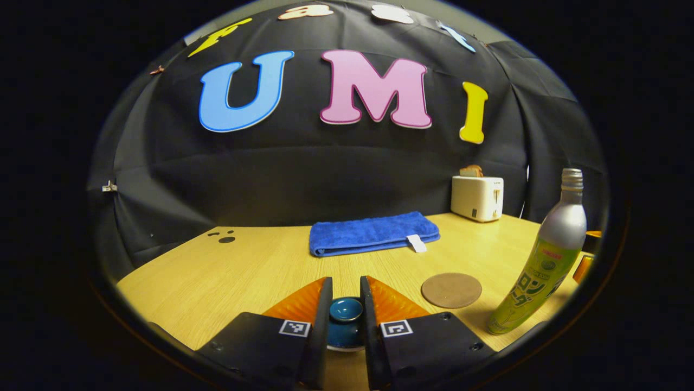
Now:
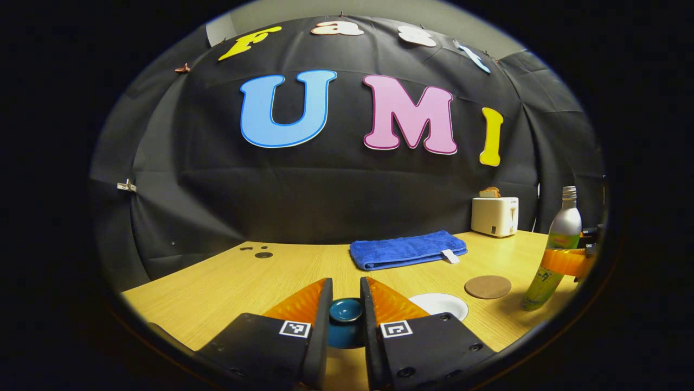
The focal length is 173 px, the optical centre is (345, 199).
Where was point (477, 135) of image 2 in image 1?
[456, 110]
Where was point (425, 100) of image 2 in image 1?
[394, 72]
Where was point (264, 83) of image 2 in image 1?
[222, 71]
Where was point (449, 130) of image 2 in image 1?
[422, 102]
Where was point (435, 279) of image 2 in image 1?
[390, 272]
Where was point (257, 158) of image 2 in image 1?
[215, 144]
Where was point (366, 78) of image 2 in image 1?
[326, 53]
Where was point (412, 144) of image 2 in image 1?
[376, 117]
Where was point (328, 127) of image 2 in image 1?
[283, 106]
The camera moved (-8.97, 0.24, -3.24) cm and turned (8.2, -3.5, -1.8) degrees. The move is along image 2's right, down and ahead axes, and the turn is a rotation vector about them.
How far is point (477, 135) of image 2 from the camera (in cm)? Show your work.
In image 1: (456, 110)
Lens distortion: too large to triangulate
Depth ~ 50.8 cm
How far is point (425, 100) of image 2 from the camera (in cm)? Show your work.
In image 1: (394, 72)
Lens distortion: too large to triangulate
Depth ~ 46.8 cm
